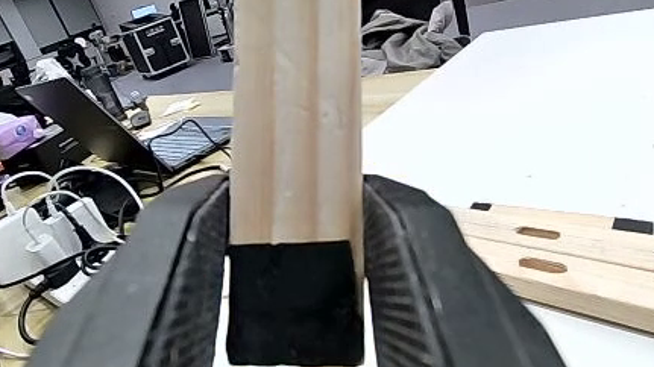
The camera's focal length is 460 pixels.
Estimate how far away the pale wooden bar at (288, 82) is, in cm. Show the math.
Physical size ≈ 2.7 cm
Opposite edges: (235, 82), (360, 82)
Size in the image = 360 - 235 = 125 px
Distance = focal length × physical size / size in the image = 460 × 2.7 / 125 = 9.9 cm
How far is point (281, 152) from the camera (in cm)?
9.7
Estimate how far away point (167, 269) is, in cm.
6.5
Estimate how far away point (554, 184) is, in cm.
44.2
